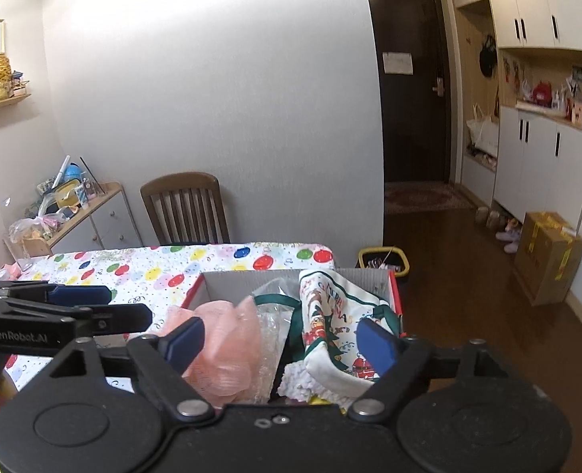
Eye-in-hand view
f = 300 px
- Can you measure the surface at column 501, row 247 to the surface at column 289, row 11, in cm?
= 197.6
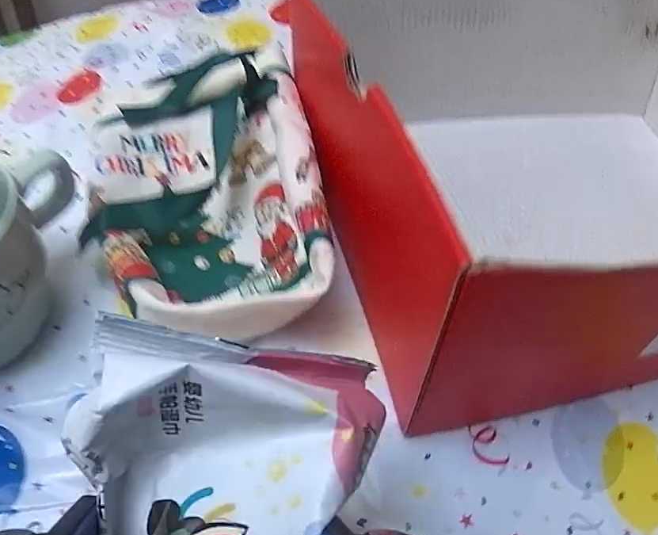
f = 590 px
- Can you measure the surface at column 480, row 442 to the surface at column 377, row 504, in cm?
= 5.3
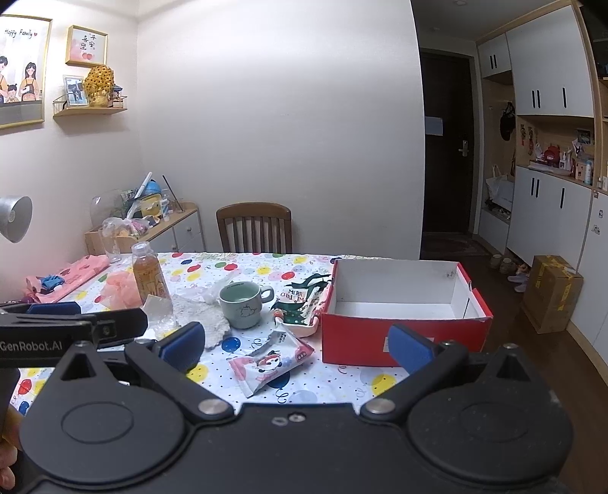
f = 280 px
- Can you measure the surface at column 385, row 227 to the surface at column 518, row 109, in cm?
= 182.1
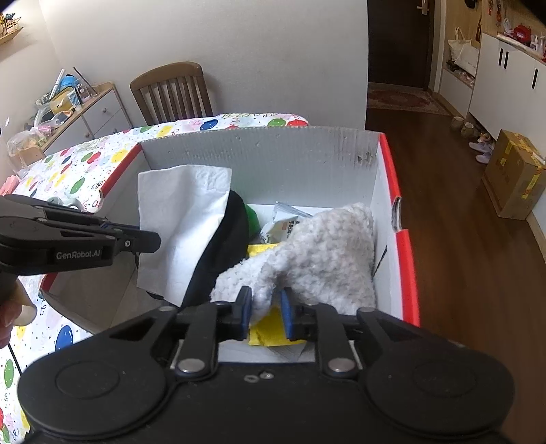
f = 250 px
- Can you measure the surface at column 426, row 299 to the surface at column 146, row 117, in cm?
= 162.8
